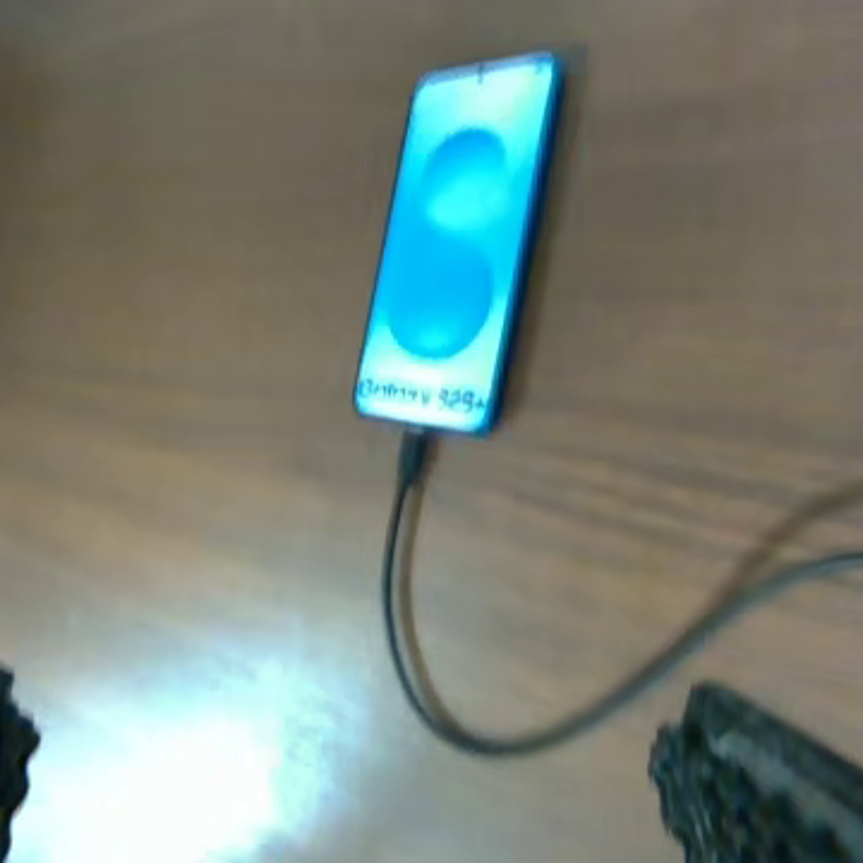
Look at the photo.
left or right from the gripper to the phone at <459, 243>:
right
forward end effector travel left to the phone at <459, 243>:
10.5 in
